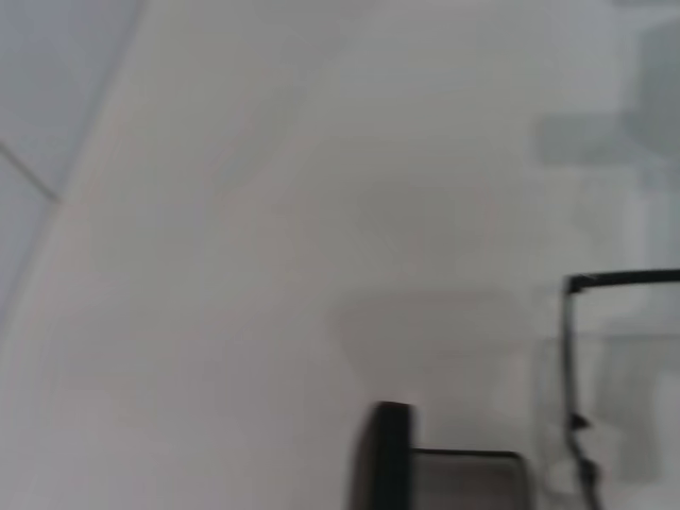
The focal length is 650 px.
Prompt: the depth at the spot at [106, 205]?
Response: The spot at [106, 205] appears at a camera distance of 497mm.

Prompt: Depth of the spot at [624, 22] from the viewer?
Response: The z-distance from the camera to the spot at [624, 22] is 443mm.

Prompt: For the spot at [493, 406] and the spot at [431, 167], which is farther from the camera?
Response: Of the two, the spot at [493, 406] and the spot at [431, 167], the farther is the spot at [431, 167].

